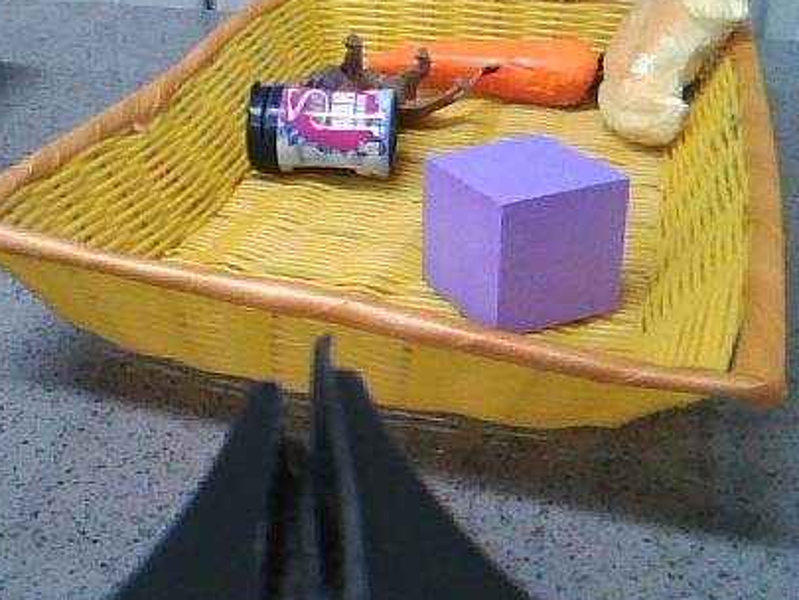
<question>How wide is the black-capped can, for grasping purposes in mm? No need to be exact. Answer in JSON.</question>
<answer>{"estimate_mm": 42}</answer>
<question>How long is the black-capped can, measured along its longest visible side in mm? No need to be exact. Answer in JSON.</question>
<answer>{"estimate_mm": 78}</answer>
<question>Give me the range from the camera to the yellow basket. Give it in mm. No need to be exact. Answer in JSON.</question>
<answer>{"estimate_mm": 479}</answer>
<question>What's the range from the camera to the black-capped can in mm? No need to be exact. Answer in JSON.</question>
<answer>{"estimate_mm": 508}</answer>
